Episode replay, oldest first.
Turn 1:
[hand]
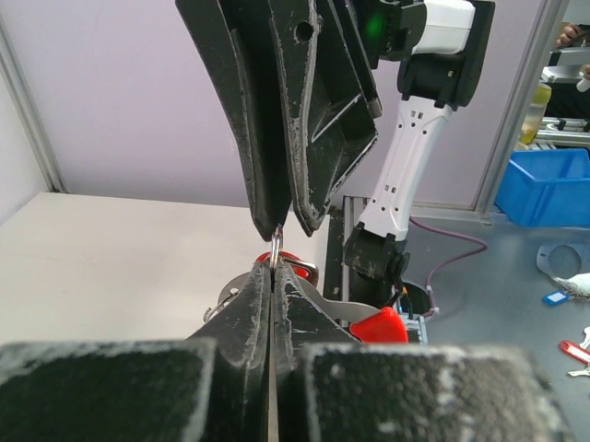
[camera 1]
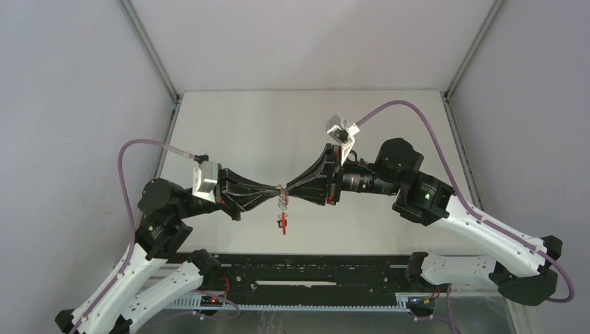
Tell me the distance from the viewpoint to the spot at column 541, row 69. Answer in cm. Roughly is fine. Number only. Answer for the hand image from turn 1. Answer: 72
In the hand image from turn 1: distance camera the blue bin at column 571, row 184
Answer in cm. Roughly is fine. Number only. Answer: 77
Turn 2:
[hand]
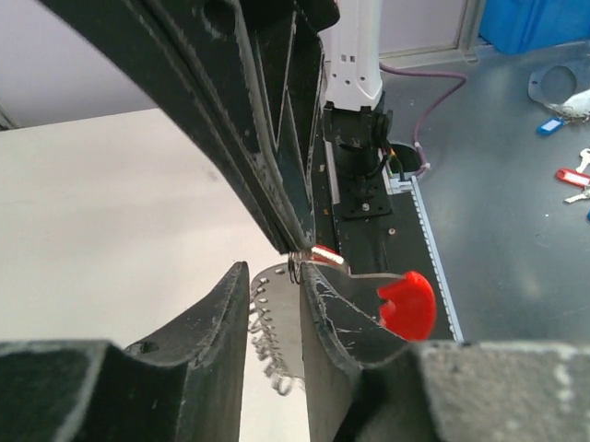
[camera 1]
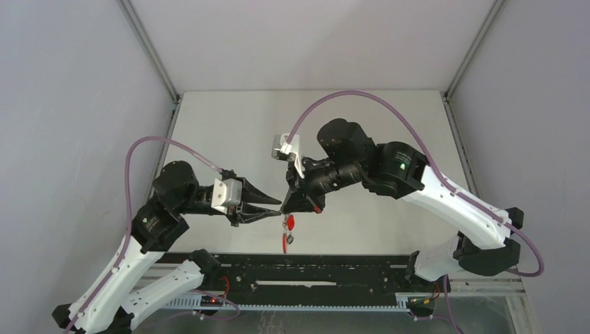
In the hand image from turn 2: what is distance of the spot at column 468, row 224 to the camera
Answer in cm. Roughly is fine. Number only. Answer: 55
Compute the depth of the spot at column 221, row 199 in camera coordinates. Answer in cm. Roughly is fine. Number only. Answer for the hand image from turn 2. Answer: 64
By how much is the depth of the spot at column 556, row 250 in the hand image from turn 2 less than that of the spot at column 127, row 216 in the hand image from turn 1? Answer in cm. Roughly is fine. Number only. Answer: 34
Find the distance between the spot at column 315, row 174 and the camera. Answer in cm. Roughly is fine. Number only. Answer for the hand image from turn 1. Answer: 16
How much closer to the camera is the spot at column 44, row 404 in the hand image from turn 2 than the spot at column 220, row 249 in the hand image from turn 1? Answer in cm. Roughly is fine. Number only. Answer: 74
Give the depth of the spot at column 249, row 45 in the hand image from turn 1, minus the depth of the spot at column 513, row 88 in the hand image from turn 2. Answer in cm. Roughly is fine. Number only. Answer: -54
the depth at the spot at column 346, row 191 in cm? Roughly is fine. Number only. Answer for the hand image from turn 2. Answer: 61
